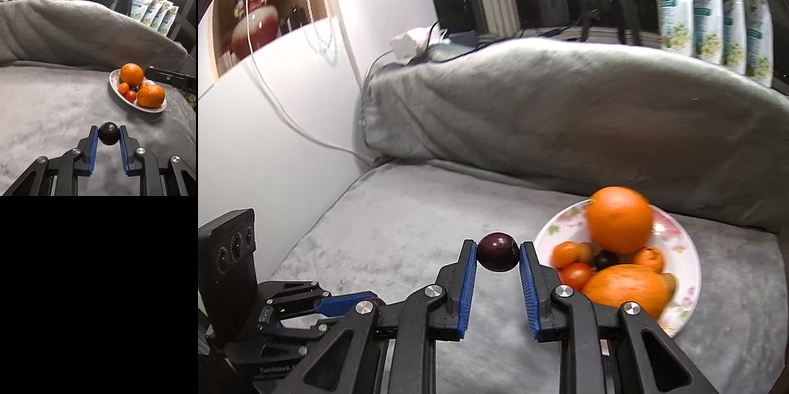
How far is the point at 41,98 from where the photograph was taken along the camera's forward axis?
22.2 centimetres

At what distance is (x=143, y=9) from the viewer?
1.256ft

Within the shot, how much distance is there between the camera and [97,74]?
346mm

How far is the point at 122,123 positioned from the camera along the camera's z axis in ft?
0.765

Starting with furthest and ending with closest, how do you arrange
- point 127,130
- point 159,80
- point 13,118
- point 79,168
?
point 127,130 → point 13,118 → point 159,80 → point 79,168

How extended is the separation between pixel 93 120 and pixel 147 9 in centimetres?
58.1

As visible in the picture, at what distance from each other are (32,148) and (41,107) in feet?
0.277

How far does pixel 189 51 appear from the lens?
137.0 cm

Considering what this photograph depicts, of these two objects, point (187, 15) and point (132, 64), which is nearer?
point (132, 64)

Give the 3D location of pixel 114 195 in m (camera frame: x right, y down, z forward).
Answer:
(0.020, 0.139, 0.121)

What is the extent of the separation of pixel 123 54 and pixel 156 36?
0.146 meters

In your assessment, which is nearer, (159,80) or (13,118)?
(159,80)

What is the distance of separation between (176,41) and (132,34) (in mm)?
1466

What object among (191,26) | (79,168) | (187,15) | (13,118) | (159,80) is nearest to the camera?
(79,168)

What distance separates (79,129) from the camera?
0.197 m

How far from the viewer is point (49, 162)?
2.67 inches

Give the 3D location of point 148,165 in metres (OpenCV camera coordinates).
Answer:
(0.030, 0.042, 0.057)

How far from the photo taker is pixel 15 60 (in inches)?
10.47

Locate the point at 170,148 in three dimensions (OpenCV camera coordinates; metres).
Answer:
(0.161, 0.114, 0.204)

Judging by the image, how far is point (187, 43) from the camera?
4.098 ft

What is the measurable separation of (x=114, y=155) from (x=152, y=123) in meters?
0.137

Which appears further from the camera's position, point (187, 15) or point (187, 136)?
point (187, 15)

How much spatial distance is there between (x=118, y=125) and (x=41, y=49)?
27.4cm
